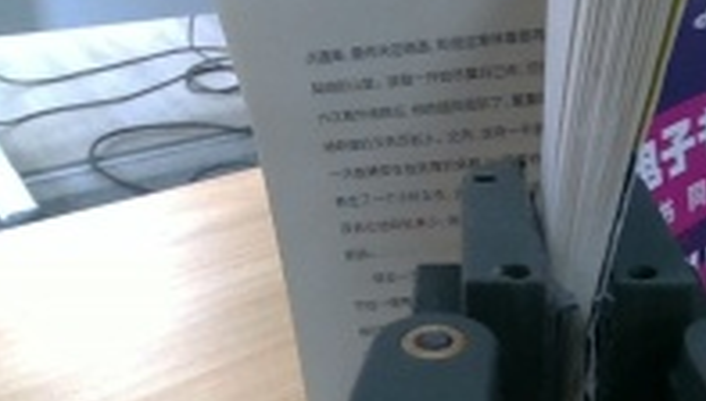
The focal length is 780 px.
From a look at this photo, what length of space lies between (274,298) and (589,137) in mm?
338

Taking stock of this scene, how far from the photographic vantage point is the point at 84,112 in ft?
6.646

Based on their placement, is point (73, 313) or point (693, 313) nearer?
point (693, 313)

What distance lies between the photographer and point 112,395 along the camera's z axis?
0.346 metres

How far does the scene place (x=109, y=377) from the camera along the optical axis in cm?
35.6

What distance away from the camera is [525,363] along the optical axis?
0.264ft

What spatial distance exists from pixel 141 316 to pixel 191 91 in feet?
6.030

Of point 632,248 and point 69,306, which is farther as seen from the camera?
point 69,306

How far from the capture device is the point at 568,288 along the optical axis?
0.279ft

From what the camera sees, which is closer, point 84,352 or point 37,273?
point 84,352

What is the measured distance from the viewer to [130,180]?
175.1 cm

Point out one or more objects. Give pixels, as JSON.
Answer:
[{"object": "white printed page", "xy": [417, 76]}]

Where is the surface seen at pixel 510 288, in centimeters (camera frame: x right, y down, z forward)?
(1.7, 0.9, 7.9)

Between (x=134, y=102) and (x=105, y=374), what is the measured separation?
181.7 centimetres

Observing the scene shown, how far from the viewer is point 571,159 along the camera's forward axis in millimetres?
82

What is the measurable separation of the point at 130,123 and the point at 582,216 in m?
1.989

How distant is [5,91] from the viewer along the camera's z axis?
6.856 feet

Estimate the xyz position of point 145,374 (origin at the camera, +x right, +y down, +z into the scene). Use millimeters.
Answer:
(-88, 76, 358)
